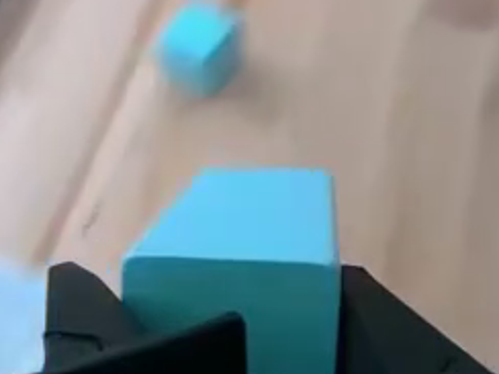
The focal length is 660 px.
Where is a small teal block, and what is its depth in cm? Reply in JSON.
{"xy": [201, 37], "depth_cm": 31.8}
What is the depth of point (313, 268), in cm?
9.0
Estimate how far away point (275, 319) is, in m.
0.092
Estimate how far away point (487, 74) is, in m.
0.330
